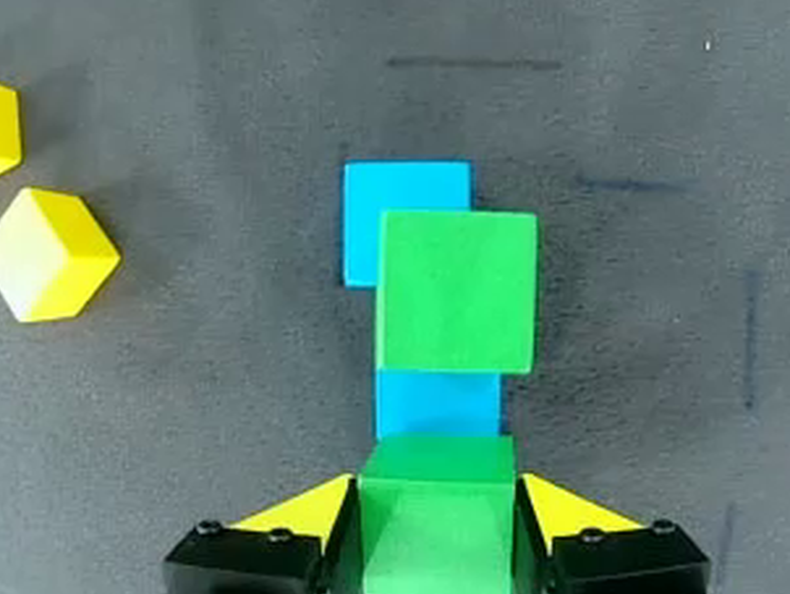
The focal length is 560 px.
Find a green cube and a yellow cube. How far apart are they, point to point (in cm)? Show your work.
Green cube: pixel (459, 273), depth ≈ 10.1 cm
Yellow cube: pixel (48, 255), depth ≈ 12.6 cm
Gap in the image plane ≈ 11.7 cm
Depth gap = 12.6 - 10.1 = 2.5 cm
Straight-line distance = √(gap in the image plane² + depth gap²) = √(11.7² + 2.5²) = 12.0 cm
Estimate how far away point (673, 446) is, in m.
0.163
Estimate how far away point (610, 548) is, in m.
0.074
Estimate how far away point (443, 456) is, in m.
0.110
